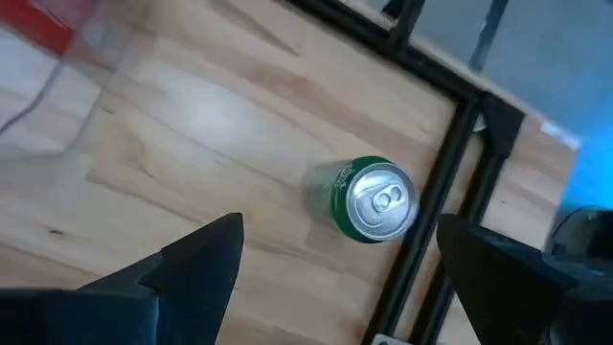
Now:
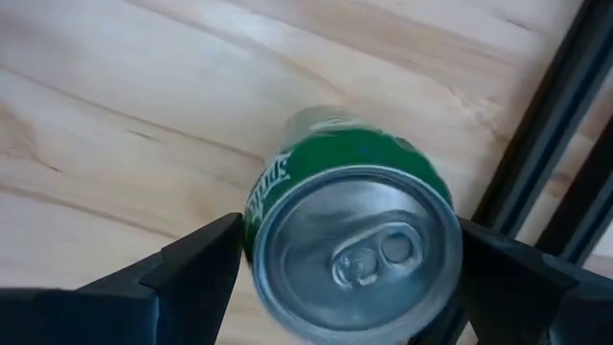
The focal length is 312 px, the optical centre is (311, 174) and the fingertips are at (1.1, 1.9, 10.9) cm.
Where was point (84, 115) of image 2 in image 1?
[183, 145]
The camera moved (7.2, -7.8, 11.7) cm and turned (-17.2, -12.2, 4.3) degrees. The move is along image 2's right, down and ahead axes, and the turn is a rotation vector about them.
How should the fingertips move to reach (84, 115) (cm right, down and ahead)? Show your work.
Same point in image 1: (183, 145)
Lens distortion: small
Without the rotation = (183, 145) rotated by (17.2, 12.2, -4.3) degrees = (244, 57)
Parallax in x = 244 - 84 = 160 px
Pixels from centre = 244 - 311 = -67 px
Depth = (focal length · move right - pixels from centre · move ahead) / parallax = (312 · 7.2 - (-67) · 11.7) / 160 = (2246.4 - (-783.9)) / 160 = 3030.3 / 160 = 18.9 cm
Right of the camera ≈ -13.9 cm
Down from the camera ≈ -3.6 cm
Offset = (right, down, depth) - fingertips = (-13.9, -3.6, 18.9) - (1.1, 1.9, 10.9) = (-15.0, -5.5, 8.0) cm
Between the fingers? no
